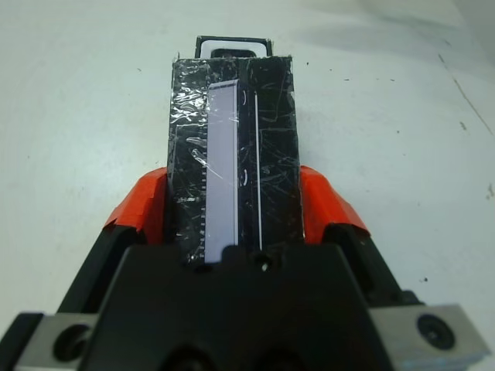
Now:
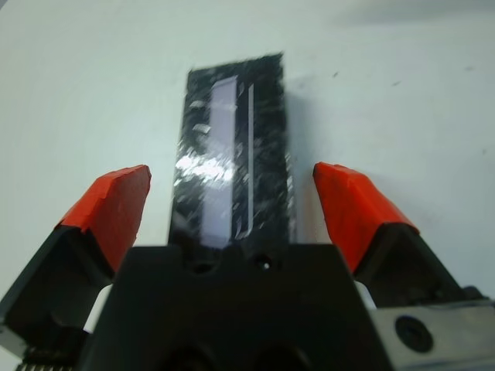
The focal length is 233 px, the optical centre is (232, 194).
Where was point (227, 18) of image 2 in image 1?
[195, 23]
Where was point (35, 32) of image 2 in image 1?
out of view
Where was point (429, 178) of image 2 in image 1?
[348, 166]
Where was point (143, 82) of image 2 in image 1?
[108, 59]
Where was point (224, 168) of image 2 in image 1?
moved
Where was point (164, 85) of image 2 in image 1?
[132, 67]
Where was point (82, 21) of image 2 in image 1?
out of view
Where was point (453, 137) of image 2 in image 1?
[362, 142]
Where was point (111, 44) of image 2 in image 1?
[68, 16]
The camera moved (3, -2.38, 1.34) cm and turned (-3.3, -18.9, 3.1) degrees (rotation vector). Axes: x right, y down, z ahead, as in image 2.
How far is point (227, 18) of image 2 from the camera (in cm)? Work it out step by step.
Match in image 1: (195, 23)
Lens distortion: small
Corrected for the turn = (195, 23) rotated by (3.3, 18.9, -3.1) degrees = (263, 2)
Disparity in x = 263 - 227 = 36 px
Pixels from centre = 263 - 232 = 31 px
Depth = (focal length * move right - pixels from centre * move ahead) / disparity = (233 * 3 - 31 * 1.34) / 36 = (699 - 41.54) / 36 = 657.46 / 36 = 18.3 cm
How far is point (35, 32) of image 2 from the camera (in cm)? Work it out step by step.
Match in image 1: out of view, so can't triangulate
Estimated depth ~ 27.2 cm
